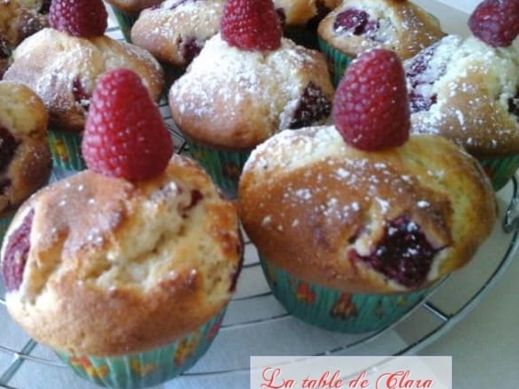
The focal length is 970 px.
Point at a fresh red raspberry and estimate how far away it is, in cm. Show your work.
Position in the image: (125, 129)
Endpoints: (111, 71), (137, 180)
Span in pixels = sqrt((137 - 111)^2 + (180 - 71)^2) = 112 px
True span: about 3.0 cm
Distance = focal length * true span / span in pixels = 970 * 3.0 / 112 = 26.0 cm
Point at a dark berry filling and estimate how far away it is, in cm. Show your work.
Position in the image: (401, 253)
Endpoints: (350, 250), (432, 259)
Span in pixels = sqrt((432 - 350)^2 + (259 - 250)^2) = 82 px
True span: about 2.3 cm
Distance = focal length * true span / span in pixels = 970 * 2.3 / 82 = 27.2 cm
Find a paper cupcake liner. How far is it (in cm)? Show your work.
Position in the image: (338, 303)
Endpoints: (272, 291), (405, 314)
Span in pixels = sqrt((405 - 272)^2 + (314 - 291)^2) = 135 px
True span: about 4.1 cm
Distance = focal length * true span / span in pixels = 970 * 4.1 / 135 = 29.5 cm
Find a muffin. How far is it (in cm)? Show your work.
Position in the image: (123, 253)
Endpoints: (115, 385), (136, 78)
Span in pixels = sqrt((136 - 115)^2 + (385 - 78)^2) = 308 px
True span: about 8.3 cm
Distance = focal length * true span / span in pixels = 970 * 8.3 / 308 = 26.1 cm
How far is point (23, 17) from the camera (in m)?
0.40
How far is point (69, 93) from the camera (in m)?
0.34
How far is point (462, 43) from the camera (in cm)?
34.3
